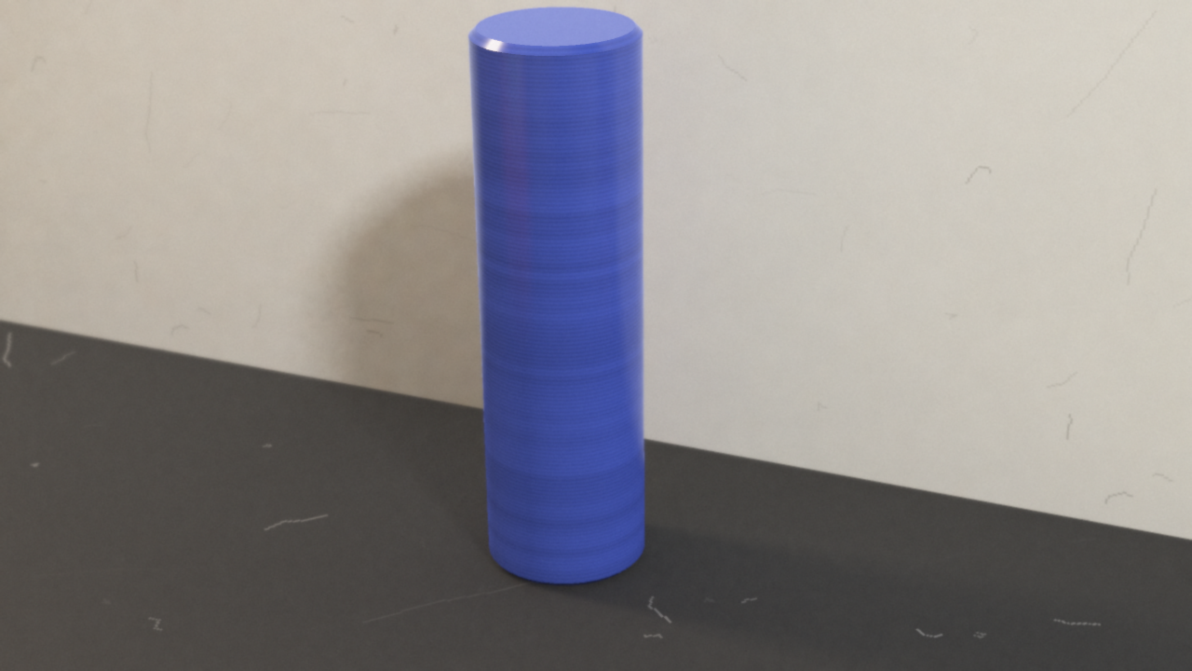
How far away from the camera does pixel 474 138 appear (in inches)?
10.71

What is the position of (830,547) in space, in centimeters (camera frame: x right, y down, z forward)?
(3.9, 3.5, 30.3)

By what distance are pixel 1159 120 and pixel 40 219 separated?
0.740ft

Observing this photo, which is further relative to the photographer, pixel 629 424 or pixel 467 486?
pixel 467 486

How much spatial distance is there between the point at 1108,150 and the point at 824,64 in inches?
1.86

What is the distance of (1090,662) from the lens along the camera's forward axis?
272 mm

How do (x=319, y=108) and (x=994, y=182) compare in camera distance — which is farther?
(x=319, y=108)

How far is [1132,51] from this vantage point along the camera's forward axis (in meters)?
0.279

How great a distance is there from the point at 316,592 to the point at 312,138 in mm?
95

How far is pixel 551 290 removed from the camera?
0.272 meters

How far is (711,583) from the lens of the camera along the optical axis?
0.293 m

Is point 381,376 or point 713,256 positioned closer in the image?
point 713,256

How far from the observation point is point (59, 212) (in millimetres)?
379

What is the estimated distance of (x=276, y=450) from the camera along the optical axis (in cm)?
33.8

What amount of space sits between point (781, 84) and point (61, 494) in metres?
0.144

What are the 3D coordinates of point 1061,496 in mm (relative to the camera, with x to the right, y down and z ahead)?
(79, 27, 311)

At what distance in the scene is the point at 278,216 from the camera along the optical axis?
0.356m
